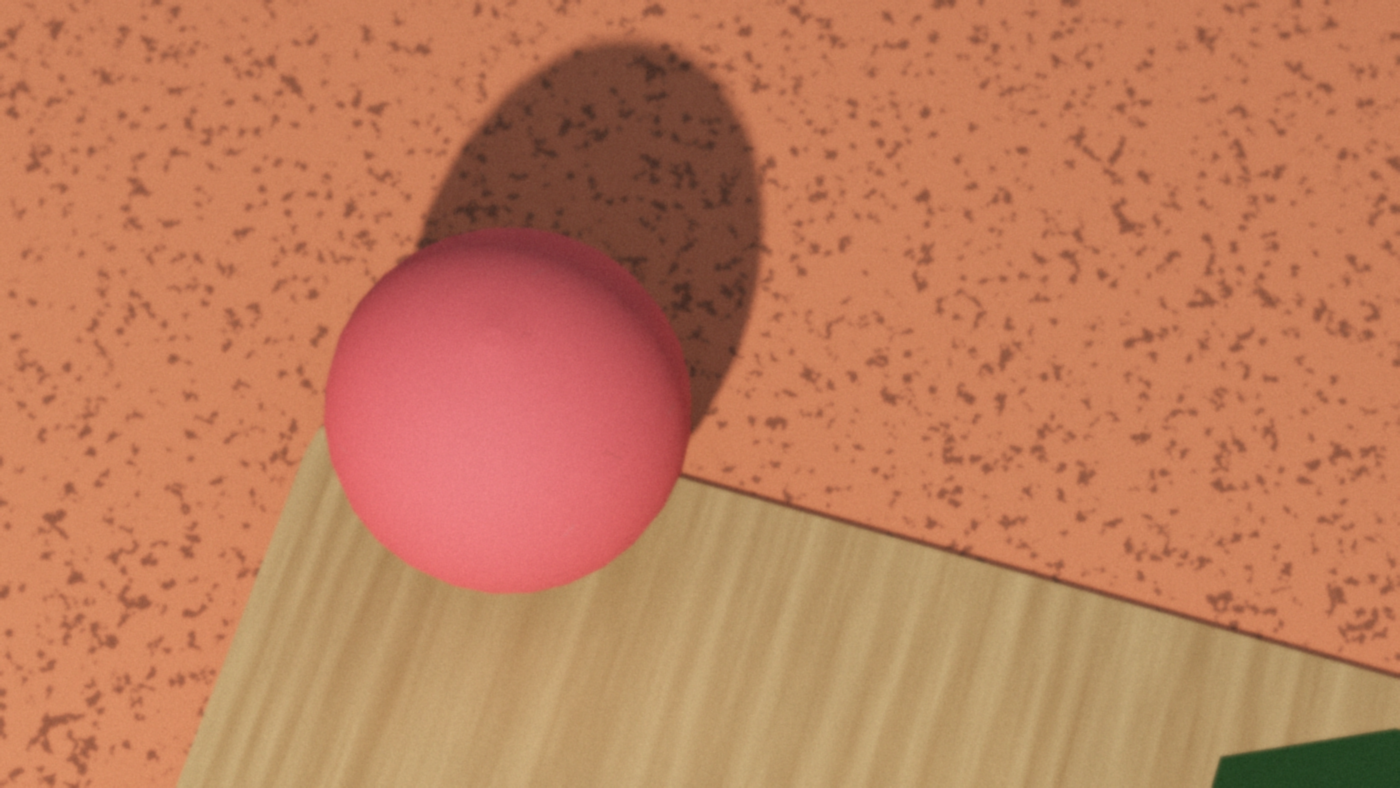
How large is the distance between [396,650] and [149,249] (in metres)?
0.09

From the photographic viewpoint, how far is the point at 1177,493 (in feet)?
1.40

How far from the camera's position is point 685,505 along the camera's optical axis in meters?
0.42

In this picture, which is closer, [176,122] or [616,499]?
[616,499]

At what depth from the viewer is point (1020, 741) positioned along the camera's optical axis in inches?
16.11

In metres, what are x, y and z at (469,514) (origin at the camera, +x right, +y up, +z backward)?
(-0.034, -0.018, -0.378)

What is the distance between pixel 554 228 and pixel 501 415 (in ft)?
0.26

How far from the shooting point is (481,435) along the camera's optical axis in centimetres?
37.3

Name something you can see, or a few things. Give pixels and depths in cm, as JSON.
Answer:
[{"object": "ball", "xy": [507, 410], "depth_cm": 37.3}]

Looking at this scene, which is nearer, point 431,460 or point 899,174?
point 431,460

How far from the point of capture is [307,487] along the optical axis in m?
0.43

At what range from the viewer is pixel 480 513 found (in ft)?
1.24

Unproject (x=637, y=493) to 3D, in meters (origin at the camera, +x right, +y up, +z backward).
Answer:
(-0.009, -0.015, -0.386)

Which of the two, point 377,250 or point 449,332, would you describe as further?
point 377,250

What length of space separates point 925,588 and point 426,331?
9.6cm

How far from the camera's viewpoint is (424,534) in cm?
38.3

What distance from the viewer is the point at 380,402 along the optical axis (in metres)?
0.38

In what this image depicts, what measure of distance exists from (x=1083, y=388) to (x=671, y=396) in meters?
0.08
